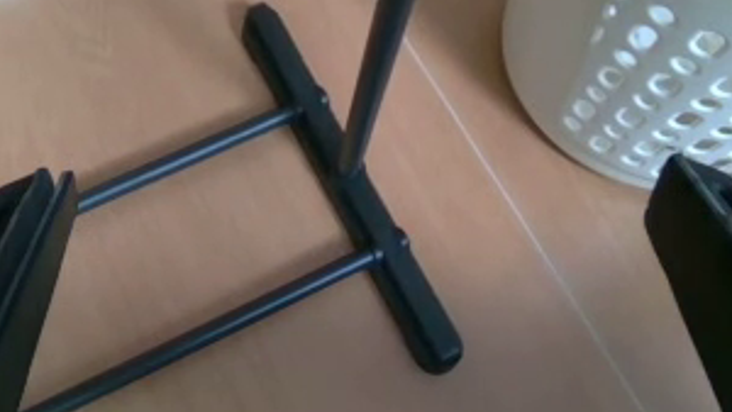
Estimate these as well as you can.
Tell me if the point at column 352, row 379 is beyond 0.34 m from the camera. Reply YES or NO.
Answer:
YES
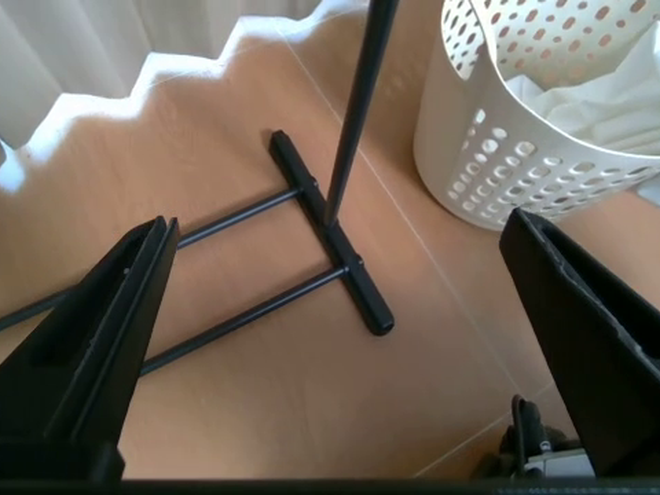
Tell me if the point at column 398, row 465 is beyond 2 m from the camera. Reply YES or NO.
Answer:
NO
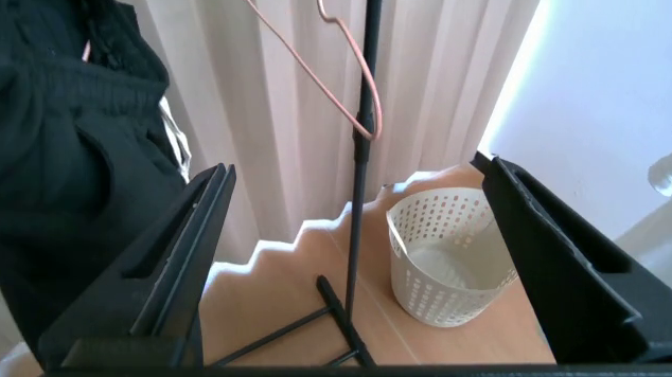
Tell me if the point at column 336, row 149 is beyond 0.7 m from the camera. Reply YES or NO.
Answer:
YES
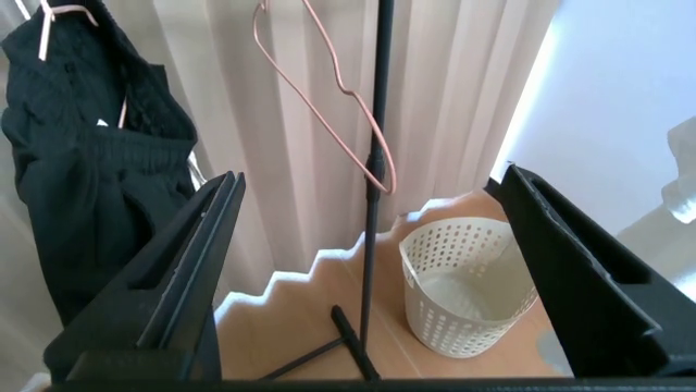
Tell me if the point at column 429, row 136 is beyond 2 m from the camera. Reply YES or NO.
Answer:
NO
